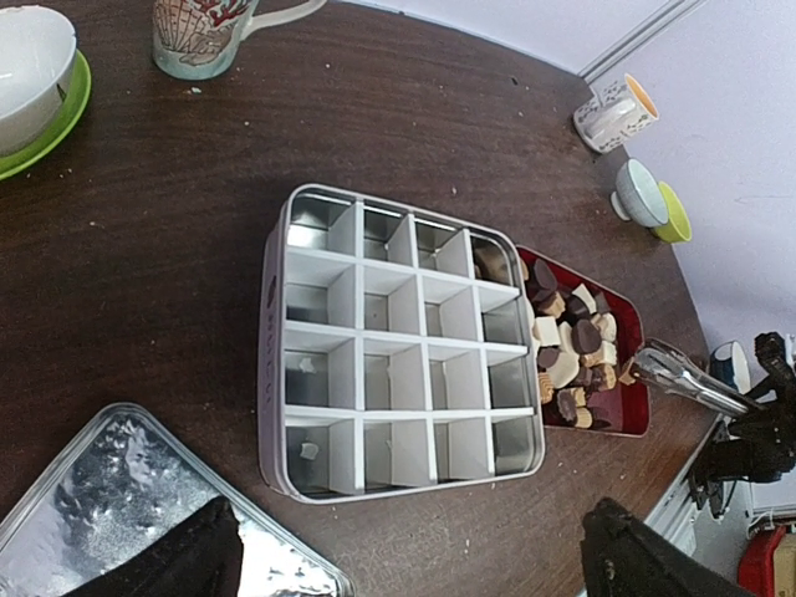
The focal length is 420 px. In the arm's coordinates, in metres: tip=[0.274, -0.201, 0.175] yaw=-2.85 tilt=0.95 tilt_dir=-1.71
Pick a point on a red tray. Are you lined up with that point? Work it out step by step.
Red tray: at (626, 403)
Where the gripper would land, going straight down: (292, 500)
Offset right in the picture ≈ 0.388 m
Offset up in the picture ≈ 0.089 m
Picture right, in the arm's axes = (cos(yaw), sin(yaw)) = (cos(-2.85), sin(-2.85)) = (-0.958, -0.287)
Picture up, in the arm's axes = (-sin(yaw), cos(yaw)) = (0.287, -0.958)
Move = offset right × picture right + offset up × picture up = 0.388 × (-0.958, -0.287) + 0.089 × (0.287, -0.958) = (-0.346, -0.197) m
Target = tip + move = (0.274, -0.201) + (-0.346, -0.197) = (-0.072, -0.398) m
Length of the move = √((-0.346)² + (-0.197)²) = 0.398 m
Lined up (within 0.02 m)? 0.398 ≥ 0.02, so no
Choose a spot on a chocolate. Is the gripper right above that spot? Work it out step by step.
Chocolate: at (587, 341)
Where the gripper would land, going straight down: (292, 500)
Offset right in the picture ≈ 0.269 m
Offset up in the picture ≈ 0.135 m
Picture right, in the arm's axes = (cos(yaw), sin(yaw)) = (cos(-2.85), sin(-2.85)) = (-0.958, -0.287)
Picture up, in the arm's axes = (-sin(yaw), cos(yaw)) = (0.287, -0.958)
Move = offset right × picture right + offset up × picture up = 0.269 × (-0.958, -0.287) + 0.135 × (0.287, -0.958) = (-0.219, -0.207) m
Target = tip + move = (0.274, -0.201) + (-0.219, -0.207) = (0.055, -0.408) m
Length of the move = √((-0.219)² + (-0.207)²) = 0.301 m
Lined up (within 0.02 m)? 0.301 ≥ 0.02, so no
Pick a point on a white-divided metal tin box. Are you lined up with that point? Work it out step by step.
White-divided metal tin box: at (399, 388)
Where the gripper would land, going straight down: (292, 500)
Offset right in the picture ≈ 0.075 m
Offset up in the picture ≈ 0.073 m
Picture right, in the arm's axes = (cos(yaw), sin(yaw)) = (cos(-2.85), sin(-2.85)) = (-0.958, -0.287)
Picture up, in the arm's axes = (-sin(yaw), cos(yaw)) = (0.287, -0.958)
Move = offset right × picture right + offset up × picture up = 0.075 × (-0.958, -0.287) + 0.073 × (0.287, -0.958) = (-0.051, -0.091) m
Target = tip + move = (0.274, -0.201) + (-0.051, -0.091) = (0.223, -0.292) m
Length of the move = √((-0.051)² + (-0.091)²) = 0.104 m
Lined up (within 0.02 m)? 0.104 ≥ 0.02, so no
